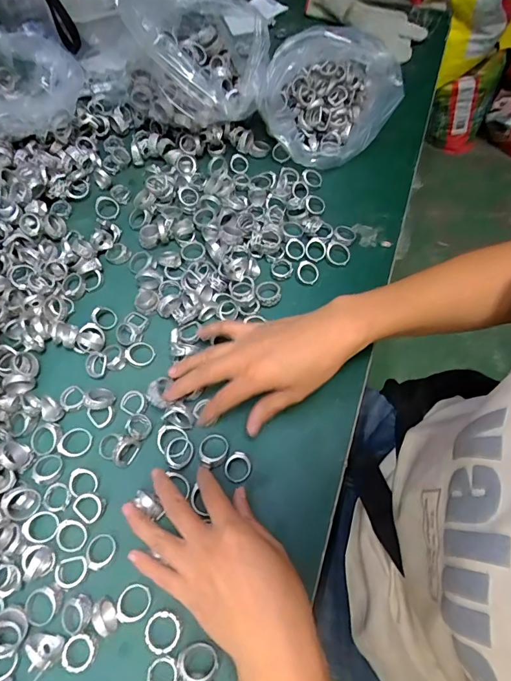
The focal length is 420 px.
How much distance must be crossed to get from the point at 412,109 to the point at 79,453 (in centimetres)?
56.6

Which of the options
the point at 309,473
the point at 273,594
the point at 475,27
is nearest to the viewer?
the point at 273,594

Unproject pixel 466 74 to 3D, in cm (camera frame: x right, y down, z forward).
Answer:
(73.2, -92.2, 142.9)

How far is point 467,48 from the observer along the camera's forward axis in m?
1.354

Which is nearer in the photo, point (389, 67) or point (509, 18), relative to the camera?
point (389, 67)

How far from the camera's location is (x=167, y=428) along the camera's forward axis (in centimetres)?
36.8

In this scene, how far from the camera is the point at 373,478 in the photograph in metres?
0.438

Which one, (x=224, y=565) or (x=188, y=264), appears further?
(x=188, y=264)

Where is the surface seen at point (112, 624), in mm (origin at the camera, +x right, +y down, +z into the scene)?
(-103, 205, 307)

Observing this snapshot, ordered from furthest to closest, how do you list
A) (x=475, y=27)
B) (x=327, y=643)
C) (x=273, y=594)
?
1. (x=475, y=27)
2. (x=327, y=643)
3. (x=273, y=594)

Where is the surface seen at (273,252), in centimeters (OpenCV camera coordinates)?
(2.0, -9.4, 44.4)

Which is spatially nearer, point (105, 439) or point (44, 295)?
point (105, 439)

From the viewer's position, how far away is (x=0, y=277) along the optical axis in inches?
17.25

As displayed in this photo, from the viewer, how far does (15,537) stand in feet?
1.104

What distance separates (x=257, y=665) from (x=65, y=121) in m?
0.567

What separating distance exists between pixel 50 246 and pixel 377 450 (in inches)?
16.59

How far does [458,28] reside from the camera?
1192mm

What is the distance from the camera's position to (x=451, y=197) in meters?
1.429

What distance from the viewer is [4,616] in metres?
0.309

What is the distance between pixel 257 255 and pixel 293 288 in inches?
2.16

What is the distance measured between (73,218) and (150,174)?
0.103m

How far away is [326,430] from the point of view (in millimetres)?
372

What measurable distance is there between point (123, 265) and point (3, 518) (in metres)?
0.258
